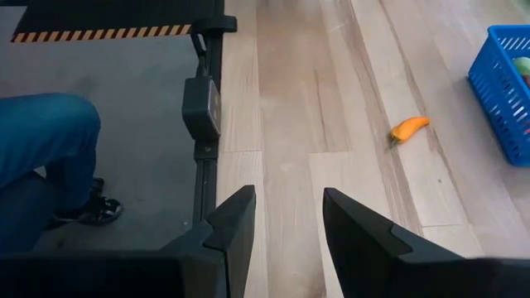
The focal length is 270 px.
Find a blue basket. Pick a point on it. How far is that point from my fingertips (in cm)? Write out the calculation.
Where the fingertips would meet: pixel (292, 197), depth ~ 10.9 cm
Blue basket: pixel (505, 83), depth ~ 26.3 cm
Ahead = object depth - fingertip depth = 26.3 - 10.9 = 15.4 cm
Right of the fingertips ~ 22.6 cm
Down from the fingertips ~ -8.6 cm
Distance = sqrt(ahead**2 + right**2 + down**2) = sqrt(15.4**2 + 22.6**2 + (-8.6)**2) = 28.7 cm
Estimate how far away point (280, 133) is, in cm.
28.5
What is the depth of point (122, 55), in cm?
147.4
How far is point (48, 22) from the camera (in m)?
1.579
